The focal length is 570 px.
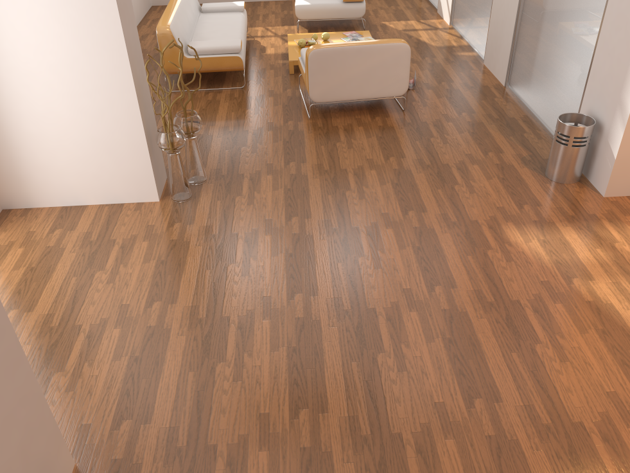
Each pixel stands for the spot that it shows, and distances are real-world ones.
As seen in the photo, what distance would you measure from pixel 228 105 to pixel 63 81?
2136 mm

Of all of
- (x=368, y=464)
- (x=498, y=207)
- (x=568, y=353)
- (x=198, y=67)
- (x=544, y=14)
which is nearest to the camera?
(x=368, y=464)

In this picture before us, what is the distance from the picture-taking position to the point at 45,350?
9.67 feet

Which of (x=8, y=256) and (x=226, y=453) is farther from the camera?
(x=8, y=256)

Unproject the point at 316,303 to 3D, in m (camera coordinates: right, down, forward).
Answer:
(0.01, 0.37, 3.19)

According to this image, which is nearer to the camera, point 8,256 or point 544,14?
point 8,256

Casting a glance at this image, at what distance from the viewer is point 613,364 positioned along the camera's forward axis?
2.77 m

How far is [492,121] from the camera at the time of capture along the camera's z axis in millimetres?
5090

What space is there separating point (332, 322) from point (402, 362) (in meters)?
0.44

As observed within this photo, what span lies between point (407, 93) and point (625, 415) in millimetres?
3877

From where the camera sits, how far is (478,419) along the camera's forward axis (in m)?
2.53

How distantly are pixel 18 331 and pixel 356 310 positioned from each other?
183cm

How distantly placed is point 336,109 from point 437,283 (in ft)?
8.56

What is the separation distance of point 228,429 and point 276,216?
5.63ft

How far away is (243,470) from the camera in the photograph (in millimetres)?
2360

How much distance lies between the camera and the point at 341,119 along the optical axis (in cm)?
520

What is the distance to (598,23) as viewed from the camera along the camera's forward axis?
13.1 ft

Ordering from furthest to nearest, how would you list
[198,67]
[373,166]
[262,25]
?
[262,25] → [198,67] → [373,166]

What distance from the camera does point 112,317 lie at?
314 centimetres

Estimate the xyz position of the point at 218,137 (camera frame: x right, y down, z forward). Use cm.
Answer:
(-84, -87, 497)

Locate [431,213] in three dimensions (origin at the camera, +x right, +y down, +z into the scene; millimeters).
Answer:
(796, -161, 3900)

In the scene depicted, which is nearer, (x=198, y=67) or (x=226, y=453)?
(x=226, y=453)

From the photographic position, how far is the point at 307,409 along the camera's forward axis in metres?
2.60
